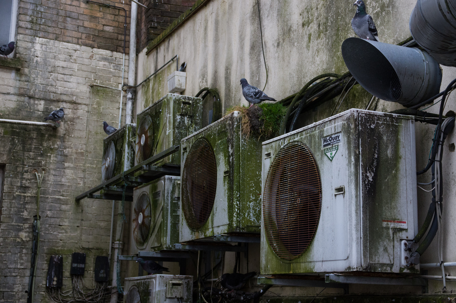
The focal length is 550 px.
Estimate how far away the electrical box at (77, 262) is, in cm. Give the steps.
Edges: (79, 252), (77, 274)
Actual size ≈ 28.9 cm
Apparent size = √((79 - 77)² + (274 - 252)²) = 22 px
Depth = focal length · actual size / apparent size = 550 · 28.9 / 22 = 722.5 cm
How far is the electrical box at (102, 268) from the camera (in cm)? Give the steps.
Edges: (102, 256), (102, 281)
Actual size ≈ 33.7 cm
Apparent size = 281 - 256 = 25 px
Depth = focal length · actual size / apparent size = 550 · 33.7 / 25 = 741.4 cm
